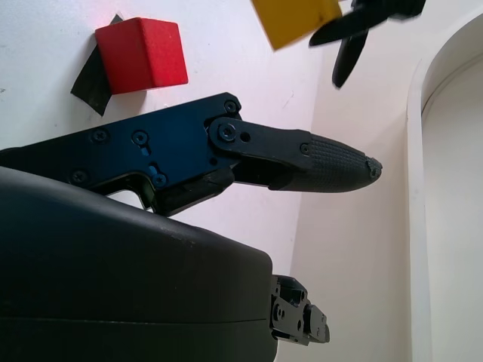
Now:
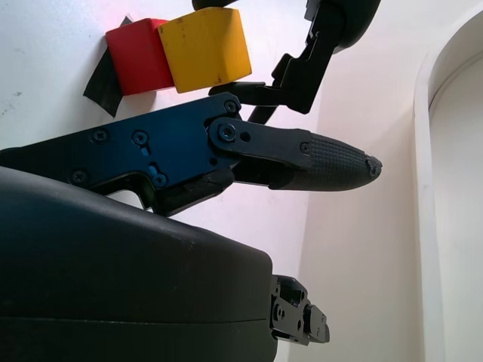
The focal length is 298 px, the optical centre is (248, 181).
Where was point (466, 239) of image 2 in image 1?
[456, 244]
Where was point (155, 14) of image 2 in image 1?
[147, 13]
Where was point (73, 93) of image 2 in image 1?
[60, 90]
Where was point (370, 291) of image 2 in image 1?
[360, 294]
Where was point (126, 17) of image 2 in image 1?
[116, 15]
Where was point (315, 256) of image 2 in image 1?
[306, 259]
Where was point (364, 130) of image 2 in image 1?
[358, 134]
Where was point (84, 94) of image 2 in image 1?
[72, 92]
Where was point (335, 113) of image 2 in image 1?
[329, 116]
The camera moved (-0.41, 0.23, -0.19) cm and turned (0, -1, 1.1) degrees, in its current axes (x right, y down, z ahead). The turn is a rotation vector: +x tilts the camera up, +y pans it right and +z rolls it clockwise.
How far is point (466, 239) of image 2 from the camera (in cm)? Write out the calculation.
In image 1: (456, 244)
Lens distortion: small
Corrected for the turn = (456, 244) rotated by (0, 1, -1.1) degrees = (465, 241)
Disparity in y = 241 - 239 = 2 px, too small to triangulate
Depth by eye: about 46.5 cm
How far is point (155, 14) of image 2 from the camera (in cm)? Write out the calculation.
In image 1: (147, 13)
Lens distortion: small
Corrected for the turn = (147, 13) rotated by (0, 1, -1.1) degrees = (150, 16)
Disparity in x = 150 - 155 = -5 px, too small to triangulate
Depth by eye: about 26.6 cm
